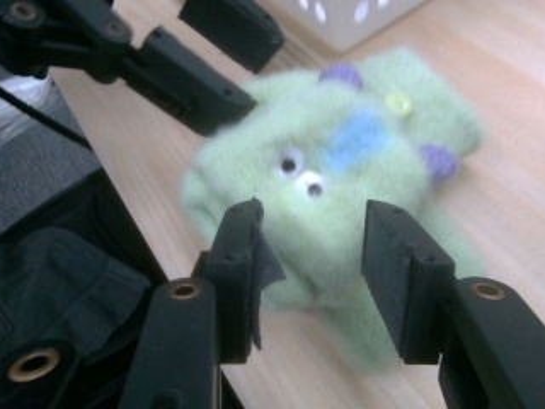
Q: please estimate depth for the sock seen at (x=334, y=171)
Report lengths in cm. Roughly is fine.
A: 10
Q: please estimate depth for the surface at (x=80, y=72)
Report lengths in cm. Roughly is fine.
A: 24
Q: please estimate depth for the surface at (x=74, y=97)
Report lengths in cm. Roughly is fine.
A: 23
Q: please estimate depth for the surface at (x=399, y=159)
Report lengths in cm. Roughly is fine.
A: 10
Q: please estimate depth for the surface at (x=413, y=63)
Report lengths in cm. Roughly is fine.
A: 15
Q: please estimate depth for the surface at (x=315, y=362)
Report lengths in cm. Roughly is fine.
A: 14
